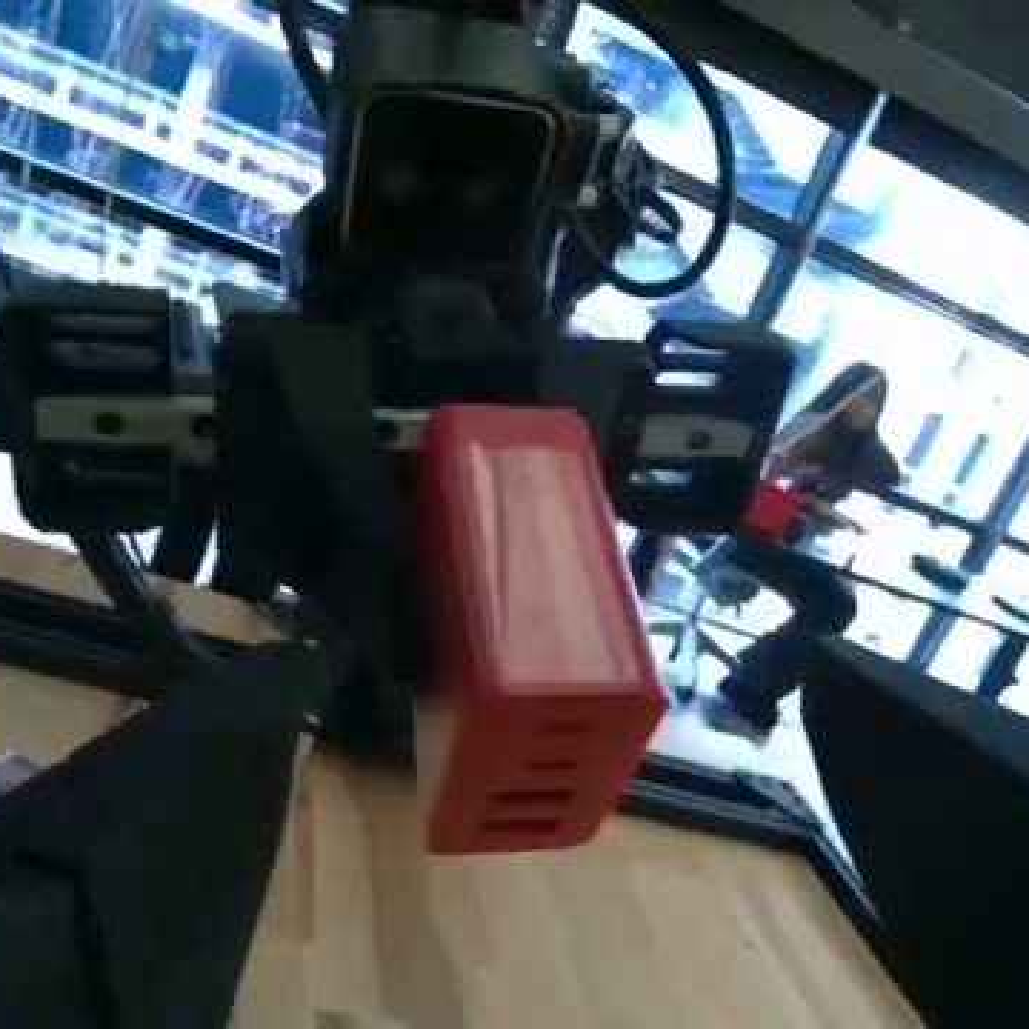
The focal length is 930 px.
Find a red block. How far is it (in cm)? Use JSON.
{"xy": [541, 698], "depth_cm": 11.9}
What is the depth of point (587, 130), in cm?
21.1
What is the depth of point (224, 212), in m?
3.094
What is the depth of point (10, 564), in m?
0.663
